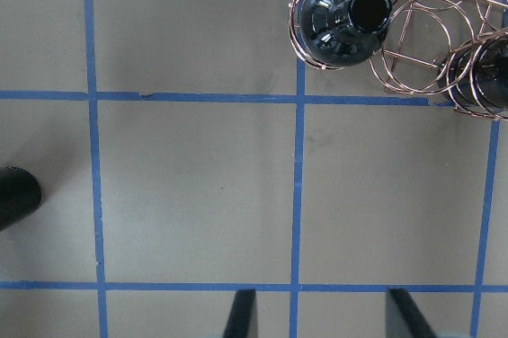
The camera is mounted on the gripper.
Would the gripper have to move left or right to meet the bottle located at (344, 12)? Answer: Right, no doubt.
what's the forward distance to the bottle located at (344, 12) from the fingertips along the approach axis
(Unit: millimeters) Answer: The bottle located at (344, 12): 98 millimeters.
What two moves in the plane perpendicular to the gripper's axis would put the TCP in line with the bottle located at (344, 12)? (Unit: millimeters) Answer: Shift 20 millimeters to the right and 133 millimeters up.
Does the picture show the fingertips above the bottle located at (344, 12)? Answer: No.
